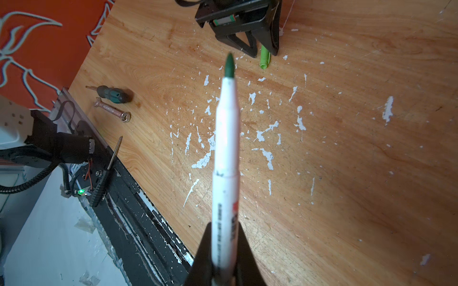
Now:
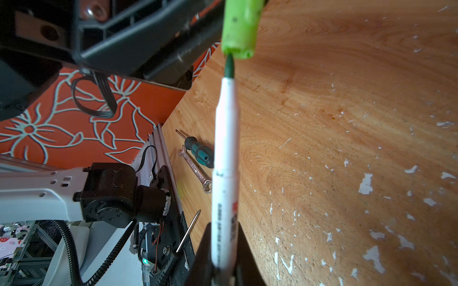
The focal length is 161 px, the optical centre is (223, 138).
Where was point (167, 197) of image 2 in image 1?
[91, 140]
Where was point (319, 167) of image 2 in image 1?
[188, 80]
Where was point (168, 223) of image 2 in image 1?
[97, 158]
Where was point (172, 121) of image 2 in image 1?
[80, 81]
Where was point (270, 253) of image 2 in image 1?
[168, 134]
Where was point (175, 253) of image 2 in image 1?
[107, 170]
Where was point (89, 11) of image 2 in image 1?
out of view
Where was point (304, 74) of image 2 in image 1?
[180, 24]
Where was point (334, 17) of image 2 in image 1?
out of view
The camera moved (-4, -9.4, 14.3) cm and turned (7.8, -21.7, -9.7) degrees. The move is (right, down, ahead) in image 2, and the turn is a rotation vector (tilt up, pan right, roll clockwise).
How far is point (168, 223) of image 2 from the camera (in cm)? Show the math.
Match in image 1: (97, 158)
Lens distortion: small, but non-square pixels can throw off triangulation
Depth by eye ≈ 31.3 cm
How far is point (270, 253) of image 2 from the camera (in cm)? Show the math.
Match in image 1: (168, 134)
Lens distortion: small, but non-square pixels can throw off triangulation
Depth by eye ≈ 18.4 cm
